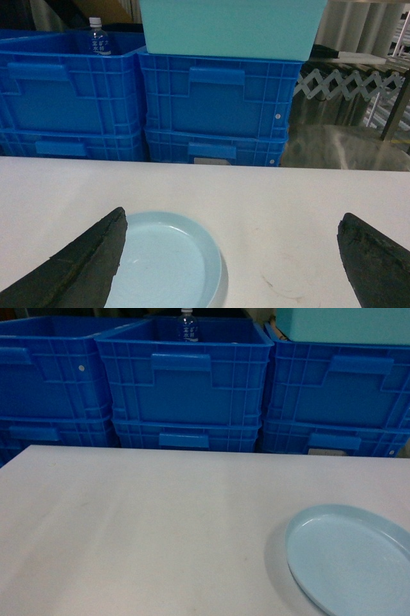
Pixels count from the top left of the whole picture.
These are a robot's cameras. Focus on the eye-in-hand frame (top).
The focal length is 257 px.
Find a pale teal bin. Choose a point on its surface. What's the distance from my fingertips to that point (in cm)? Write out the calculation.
Where the fingertips would meet: pixel (231, 218), depth ≈ 10.1 cm
Pale teal bin: pixel (231, 26), depth ≈ 43.6 cm
Ahead = object depth - fingertip depth = 43.6 - 10.1 = 33.5 cm
Right of the fingertips ≈ 2.9 cm
Down from the fingertips ≈ -25.3 cm
Straight-line distance = √(ahead² + right² + down²) = √(33.5² + 2.9² + (-25.3)²) = 42.1 cm
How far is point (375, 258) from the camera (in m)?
0.080
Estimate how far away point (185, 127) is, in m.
0.546
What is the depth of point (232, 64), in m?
0.471
